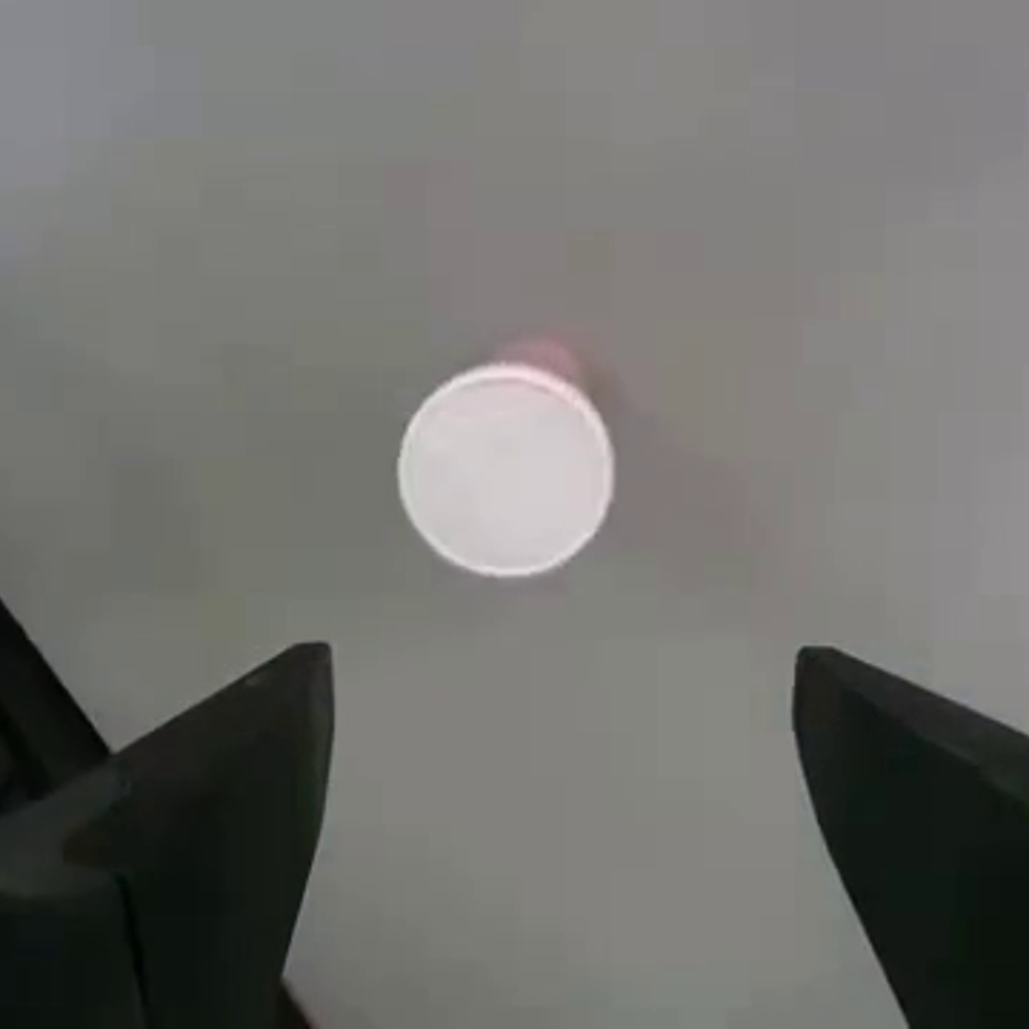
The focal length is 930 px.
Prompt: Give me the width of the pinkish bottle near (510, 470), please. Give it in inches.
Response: Something like 1.2 inches.

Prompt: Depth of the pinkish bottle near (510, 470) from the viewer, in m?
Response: About 0.127 meters from the camera.

